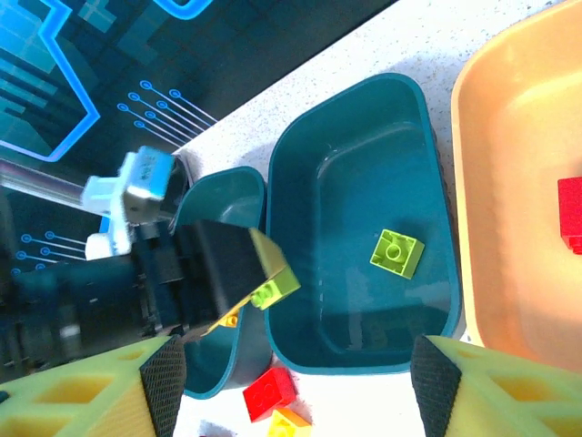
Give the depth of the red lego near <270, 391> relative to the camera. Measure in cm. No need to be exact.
34

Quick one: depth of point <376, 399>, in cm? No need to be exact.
29

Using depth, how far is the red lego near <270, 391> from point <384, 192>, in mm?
219

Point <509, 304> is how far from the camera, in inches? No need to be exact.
10

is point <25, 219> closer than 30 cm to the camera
no

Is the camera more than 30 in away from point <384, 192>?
no

